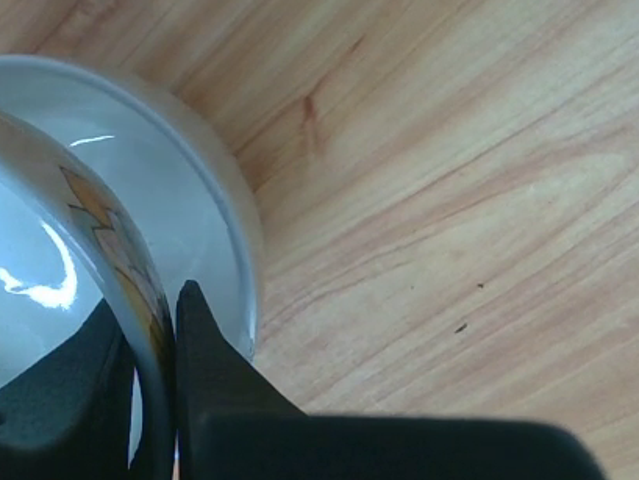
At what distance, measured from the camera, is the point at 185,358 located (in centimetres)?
9.6

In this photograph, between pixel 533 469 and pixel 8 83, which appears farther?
pixel 8 83

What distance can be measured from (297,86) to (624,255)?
0.330 ft

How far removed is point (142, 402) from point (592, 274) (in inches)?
5.79

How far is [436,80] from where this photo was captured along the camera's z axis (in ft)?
0.63

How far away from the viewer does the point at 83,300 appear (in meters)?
0.15

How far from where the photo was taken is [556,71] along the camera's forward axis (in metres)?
0.19

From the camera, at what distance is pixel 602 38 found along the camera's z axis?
0.600 ft

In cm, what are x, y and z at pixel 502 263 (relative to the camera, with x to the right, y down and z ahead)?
(5.1, 0.6, 20.8)

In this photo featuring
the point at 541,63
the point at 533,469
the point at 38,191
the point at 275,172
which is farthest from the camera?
the point at 275,172

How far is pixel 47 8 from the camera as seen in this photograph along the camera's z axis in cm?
20.2

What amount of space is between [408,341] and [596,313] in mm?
53

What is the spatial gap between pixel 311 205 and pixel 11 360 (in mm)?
100

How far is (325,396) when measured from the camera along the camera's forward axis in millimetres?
235

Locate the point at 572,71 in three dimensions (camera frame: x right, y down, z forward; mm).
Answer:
(64, -44, 187)

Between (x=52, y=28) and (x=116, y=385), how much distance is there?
0.16 metres

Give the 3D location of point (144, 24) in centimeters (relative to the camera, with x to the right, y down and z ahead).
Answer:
(-5.4, -6.7, 19.9)

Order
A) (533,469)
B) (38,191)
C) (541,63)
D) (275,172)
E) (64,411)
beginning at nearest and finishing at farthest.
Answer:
(533,469), (64,411), (38,191), (541,63), (275,172)

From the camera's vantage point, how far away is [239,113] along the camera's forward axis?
0.671 feet

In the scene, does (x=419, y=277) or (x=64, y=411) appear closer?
(x=64, y=411)

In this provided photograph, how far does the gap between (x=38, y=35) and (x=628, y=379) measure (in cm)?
20.8

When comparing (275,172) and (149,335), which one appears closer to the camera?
(149,335)

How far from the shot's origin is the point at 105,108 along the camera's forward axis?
20.0cm
